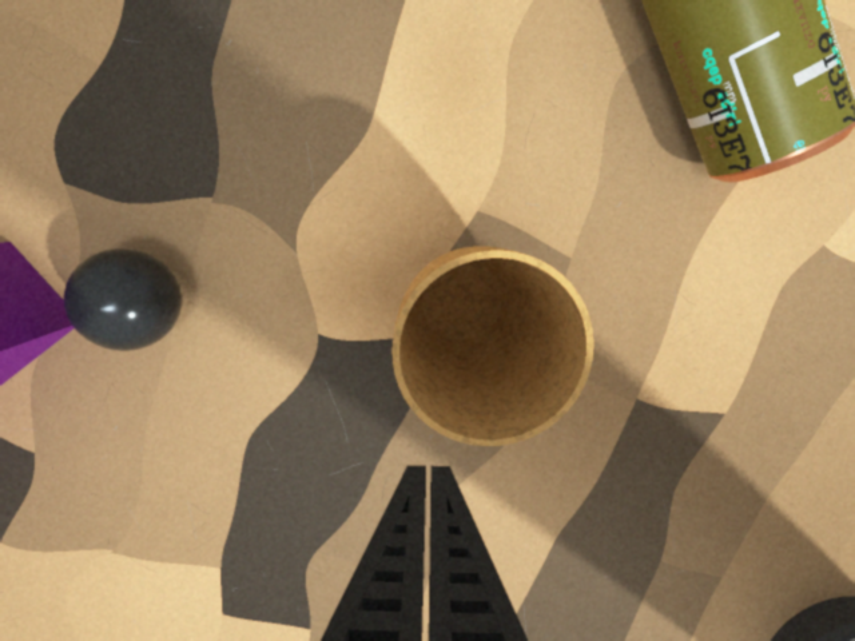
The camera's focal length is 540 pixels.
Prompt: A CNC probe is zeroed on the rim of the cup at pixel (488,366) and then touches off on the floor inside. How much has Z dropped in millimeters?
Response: 88 millimetres

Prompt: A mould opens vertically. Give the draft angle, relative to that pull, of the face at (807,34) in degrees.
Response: 81 degrees

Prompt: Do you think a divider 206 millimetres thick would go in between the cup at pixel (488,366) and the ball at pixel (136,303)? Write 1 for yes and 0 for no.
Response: 0

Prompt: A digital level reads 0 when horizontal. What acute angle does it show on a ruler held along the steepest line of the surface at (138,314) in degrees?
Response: 38 degrees

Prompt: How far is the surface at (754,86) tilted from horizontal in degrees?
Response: 35 degrees

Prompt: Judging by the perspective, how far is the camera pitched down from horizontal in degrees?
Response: 78 degrees

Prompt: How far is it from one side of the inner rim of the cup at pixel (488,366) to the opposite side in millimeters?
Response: 57 millimetres

